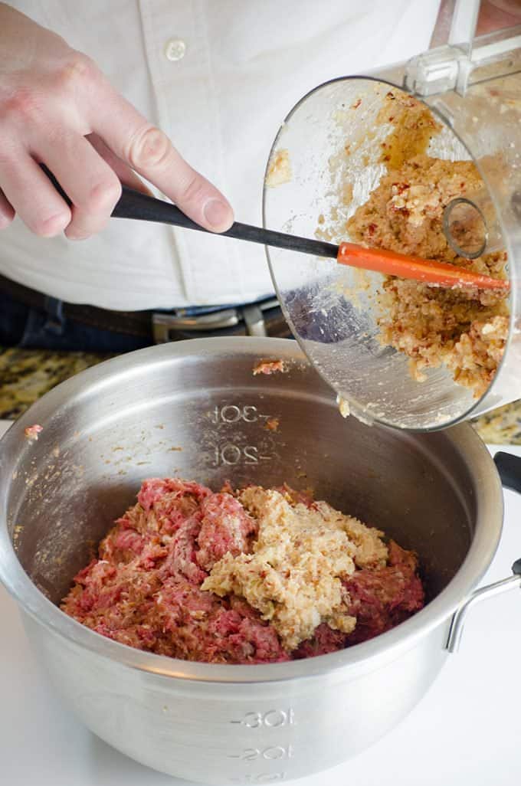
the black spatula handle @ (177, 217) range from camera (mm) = 556
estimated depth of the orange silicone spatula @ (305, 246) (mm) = 553
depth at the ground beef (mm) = 633
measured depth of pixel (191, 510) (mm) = 661
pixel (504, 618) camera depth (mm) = 669
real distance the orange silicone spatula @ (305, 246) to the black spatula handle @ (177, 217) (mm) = 58
